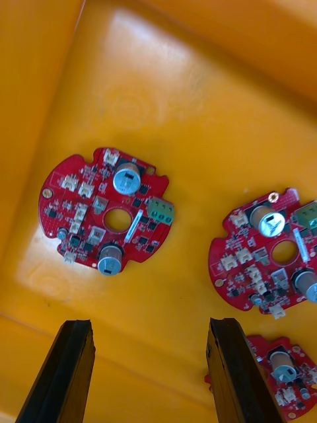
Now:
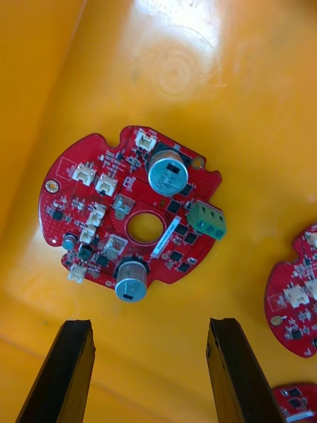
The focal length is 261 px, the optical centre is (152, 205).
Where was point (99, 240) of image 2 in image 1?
[84, 231]
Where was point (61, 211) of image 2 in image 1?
[54, 211]
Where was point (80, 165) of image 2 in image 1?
[67, 177]
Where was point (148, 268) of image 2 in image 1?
[122, 250]
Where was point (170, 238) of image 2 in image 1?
[136, 226]
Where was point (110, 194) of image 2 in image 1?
[89, 196]
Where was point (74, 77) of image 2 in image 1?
[59, 115]
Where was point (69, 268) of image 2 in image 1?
[63, 254]
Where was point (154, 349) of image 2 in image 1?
[135, 318]
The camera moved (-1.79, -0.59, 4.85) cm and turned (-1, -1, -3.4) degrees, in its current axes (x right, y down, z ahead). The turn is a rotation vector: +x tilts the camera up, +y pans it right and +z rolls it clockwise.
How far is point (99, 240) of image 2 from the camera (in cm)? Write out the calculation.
Same point in image 1: (84, 231)
Lens distortion: small
With the camera's turn undone = (84, 231) rotated by (1, 1, 3.4) degrees = (88, 222)
Shift in y = 222 - 240 = -18 px
Pixels from centre = 222 - 205 = 17 px
Depth = (focal length * move down - pixels from centre * move ahead) / shift = (261 * (-0.59) - 17 * 4.85) / (-18) = (-153.99 - 82.45) / (-18) = -236.44 / (-18) = 13.1 cm
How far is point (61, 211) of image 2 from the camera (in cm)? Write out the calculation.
Same point in image 1: (54, 211)
Lens distortion: small
With the camera's turn undone = (54, 211) rotated by (1, 1, 3.4) degrees = (59, 201)
Shift in y = 201 - 211 = -10 px
Pixels from centre = 201 - 205 = -4 px
Depth = (focal length * move down - pixels from centre * move ahead) / shift = (261 * (-0.59) - (-4) * 4.85) / (-10) = (-153.99 - (-19.4)) / (-10) = -134.59 / (-10) = 13.5 cm
